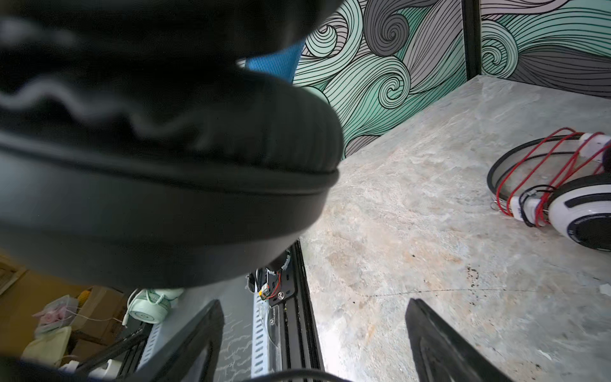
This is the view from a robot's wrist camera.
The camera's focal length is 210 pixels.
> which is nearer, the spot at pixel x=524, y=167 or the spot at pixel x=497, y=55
spot at pixel x=524, y=167
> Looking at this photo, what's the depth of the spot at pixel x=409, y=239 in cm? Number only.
44.0
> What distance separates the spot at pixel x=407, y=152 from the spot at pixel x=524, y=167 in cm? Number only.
24.9
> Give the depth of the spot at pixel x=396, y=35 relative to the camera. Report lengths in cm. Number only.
62.9
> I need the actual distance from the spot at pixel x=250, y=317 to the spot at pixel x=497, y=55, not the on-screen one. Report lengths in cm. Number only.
94.7
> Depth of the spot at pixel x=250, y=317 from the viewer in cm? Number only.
50.1
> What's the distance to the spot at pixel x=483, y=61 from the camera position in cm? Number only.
68.3
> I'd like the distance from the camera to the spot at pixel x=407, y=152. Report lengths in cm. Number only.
61.2
